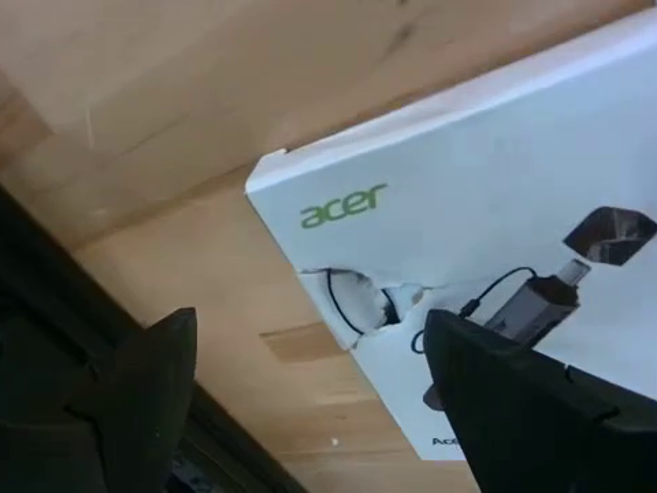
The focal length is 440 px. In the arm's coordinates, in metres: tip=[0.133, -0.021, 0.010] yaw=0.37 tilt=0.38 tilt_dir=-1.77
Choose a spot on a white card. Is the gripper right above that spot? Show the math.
White card: at (489, 234)
Going straight down, the gripper lands at: (322, 288)
Offset right in the picture: about 0.037 m
Offset up in the picture: about 0.025 m
Picture right, in the arm's axes = (cos(yaw), sin(yaw)) = (cos(0.37), sin(0.37)) = (0.932, 0.362)
Picture up, in the arm's axes = (-sin(yaw), cos(yaw)) = (-0.362, 0.932)
Move = offset right * picture right + offset up * picture up = 0.037 * (0.932, 0.362) + 0.025 * (-0.362, 0.932) = (0.025, 0.037) m
Target = tip + move = (0.133, -0.021) + (0.025, 0.037) = (0.158, 0.016) m
Length of the move = sqrt(0.025^2 + 0.037^2) = 0.045 m
Lined up (within 0.02 m)? 0.045 >= 0.02, so no
